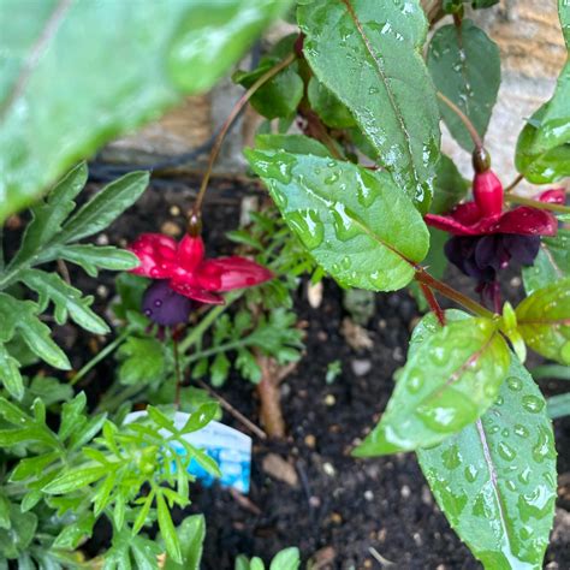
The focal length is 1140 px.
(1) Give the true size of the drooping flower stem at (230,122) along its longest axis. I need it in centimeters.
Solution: 5.9 centimeters
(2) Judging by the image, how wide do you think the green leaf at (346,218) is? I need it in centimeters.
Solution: 2.8 centimeters
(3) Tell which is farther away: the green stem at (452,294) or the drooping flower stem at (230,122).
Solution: the drooping flower stem
